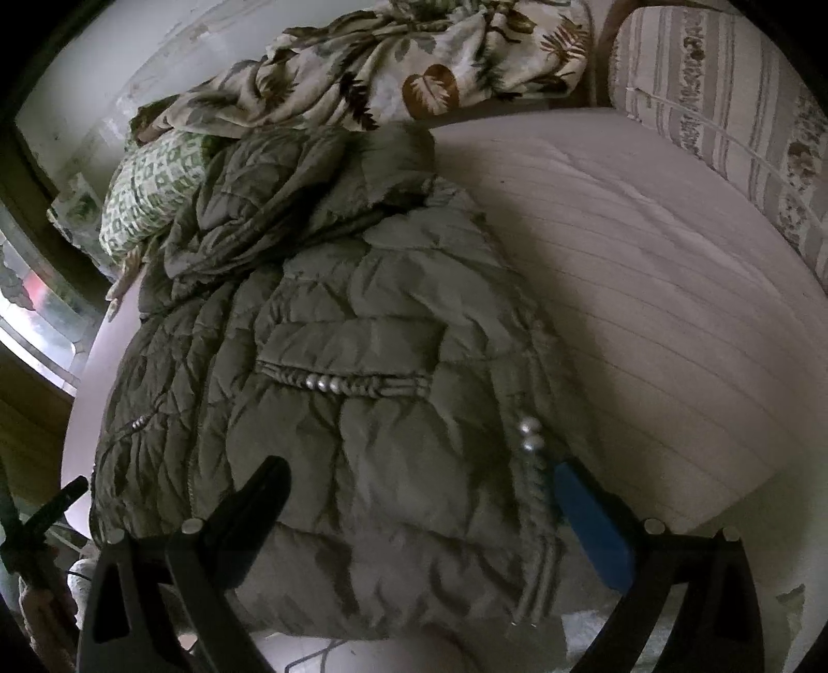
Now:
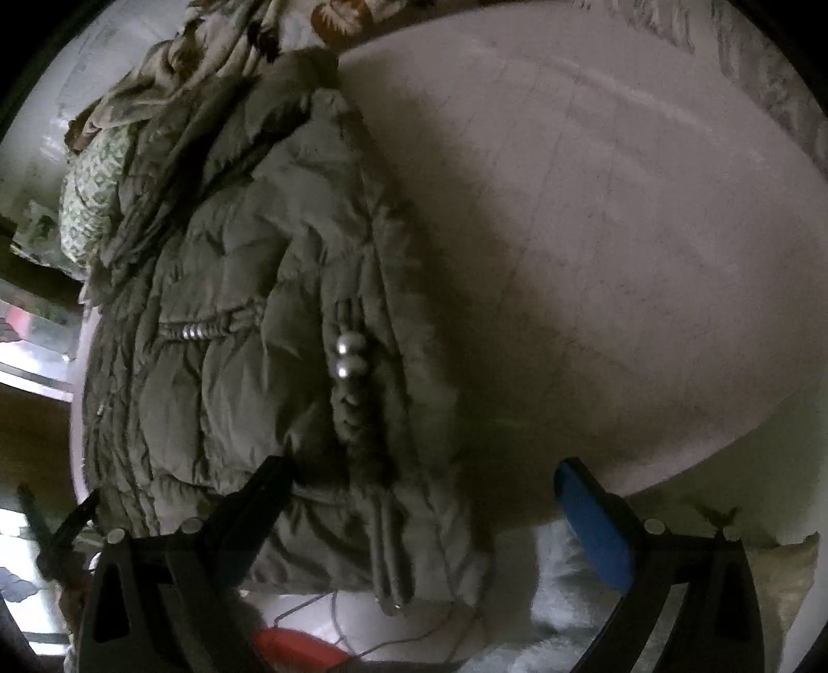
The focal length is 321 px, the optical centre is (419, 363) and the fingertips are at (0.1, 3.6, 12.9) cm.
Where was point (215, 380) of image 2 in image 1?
[375, 438]
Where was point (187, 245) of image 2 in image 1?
[293, 289]
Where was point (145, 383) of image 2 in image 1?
[241, 419]
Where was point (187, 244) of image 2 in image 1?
[292, 287]
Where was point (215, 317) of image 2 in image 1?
[360, 377]
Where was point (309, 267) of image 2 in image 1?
[476, 356]
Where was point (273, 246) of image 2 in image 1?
[433, 328]
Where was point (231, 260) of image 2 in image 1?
[383, 327]
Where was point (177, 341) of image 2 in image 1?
[295, 387]
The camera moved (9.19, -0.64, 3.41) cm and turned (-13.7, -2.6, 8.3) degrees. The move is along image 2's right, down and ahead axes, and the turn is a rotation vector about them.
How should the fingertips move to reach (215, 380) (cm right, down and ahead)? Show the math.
Same point in image 1: (375, 438)
Lens distortion: too large to triangulate
Estimated depth ≈ 14.3 cm
Right of the camera ≈ -10.7 cm
Down from the camera ≈ 0.9 cm
From the fingertips = (right, down, depth) - fingertips = (-10.7, 0.9, 14.3) - (0.1, 3.6, 12.9) = (-10.8, -2.7, 1.4) cm
Is that point where the fingertips would close? no
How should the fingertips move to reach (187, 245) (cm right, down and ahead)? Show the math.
Same point in image 1: (293, 289)
Lens distortion: too large to triangulate
Estimated depth ≈ 21.4 cm
Right of the camera ≈ -20.6 cm
Down from the camera ≈ -10.5 cm
From the fingertips = (right, down, depth) - fingertips = (-20.6, -10.5, 21.4) - (0.1, 3.6, 12.9) = (-20.7, -14.1, 8.5) cm
Is that point where the fingertips would close? no
